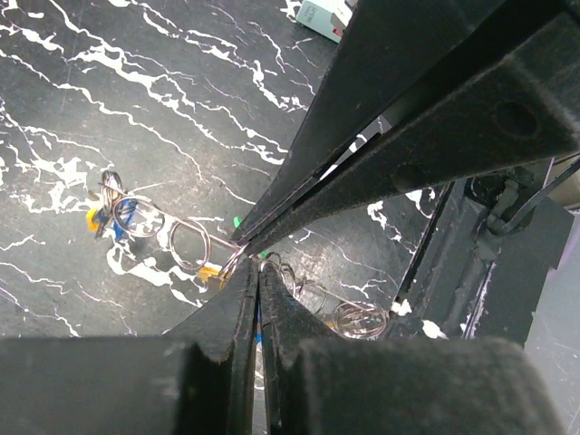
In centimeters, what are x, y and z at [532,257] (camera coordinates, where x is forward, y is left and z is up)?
(38.1, -22.7, -3.8)

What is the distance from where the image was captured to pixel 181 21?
341 mm

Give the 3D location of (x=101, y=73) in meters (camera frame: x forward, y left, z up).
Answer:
(0.310, 0.155, 0.118)

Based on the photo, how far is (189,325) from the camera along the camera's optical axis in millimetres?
84

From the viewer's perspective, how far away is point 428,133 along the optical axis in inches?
3.59

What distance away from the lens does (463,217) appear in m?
0.37

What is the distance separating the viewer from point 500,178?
385 millimetres

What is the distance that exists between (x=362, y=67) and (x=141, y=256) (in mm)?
241

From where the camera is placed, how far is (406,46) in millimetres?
80

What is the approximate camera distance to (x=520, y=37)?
0.233 ft

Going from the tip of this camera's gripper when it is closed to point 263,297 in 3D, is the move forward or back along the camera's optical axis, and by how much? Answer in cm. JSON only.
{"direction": "back", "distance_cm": 4.4}

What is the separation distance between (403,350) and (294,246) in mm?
288

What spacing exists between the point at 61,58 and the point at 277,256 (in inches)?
9.36

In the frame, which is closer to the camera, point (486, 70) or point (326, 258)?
point (486, 70)

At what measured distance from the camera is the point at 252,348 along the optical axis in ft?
0.28

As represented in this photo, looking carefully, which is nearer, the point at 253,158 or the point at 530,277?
the point at 253,158

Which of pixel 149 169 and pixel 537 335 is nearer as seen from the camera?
pixel 149 169

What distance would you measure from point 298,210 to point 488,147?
0.06 meters

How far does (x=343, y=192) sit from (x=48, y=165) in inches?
10.22

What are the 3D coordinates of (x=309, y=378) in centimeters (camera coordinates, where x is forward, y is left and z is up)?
(3.1, -0.2, -1.3)

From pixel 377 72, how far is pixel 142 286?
246 mm

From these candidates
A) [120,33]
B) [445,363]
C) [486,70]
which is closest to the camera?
[445,363]

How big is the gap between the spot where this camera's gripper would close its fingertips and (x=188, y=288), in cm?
15.9

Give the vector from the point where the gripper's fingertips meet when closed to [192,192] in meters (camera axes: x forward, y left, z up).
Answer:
(0.159, 0.065, 0.039)

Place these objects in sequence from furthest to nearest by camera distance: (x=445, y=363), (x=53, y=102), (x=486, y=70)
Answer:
(x=53, y=102)
(x=486, y=70)
(x=445, y=363)

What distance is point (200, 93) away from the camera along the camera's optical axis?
0.33m

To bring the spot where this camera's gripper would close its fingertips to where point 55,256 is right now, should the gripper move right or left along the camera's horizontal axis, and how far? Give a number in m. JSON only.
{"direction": "left", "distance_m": 0.156}
